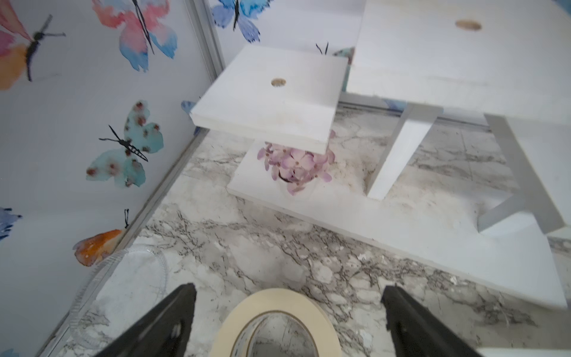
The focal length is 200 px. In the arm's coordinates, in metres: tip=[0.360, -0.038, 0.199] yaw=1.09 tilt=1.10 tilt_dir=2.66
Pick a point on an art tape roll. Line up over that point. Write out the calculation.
Art tape roll: at (270, 301)
Where the gripper would land: (289, 316)
Offset right in the picture: about -0.019 m
Offset up in the picture: about 0.012 m
Picture right, in the arm's axes = (cos(yaw), sin(yaw)) = (cos(1.09), sin(1.09)) = (0.462, 0.887)
Picture up, in the arm's axes = (-sin(yaw), cos(yaw)) = (-0.887, 0.462)
Move = offset right * picture right + offset up * picture up = -0.019 * (0.462, 0.887) + 0.012 * (-0.887, 0.462) = (-0.019, -0.011) m
New position = tip + move = (0.360, -0.038) + (-0.019, -0.011) = (0.341, -0.049) m
Length of the move = sqrt((-0.019)^2 + (-0.011)^2) = 0.022 m
Already lined up (within 0.02 m)? 0.022 >= 0.02, so no
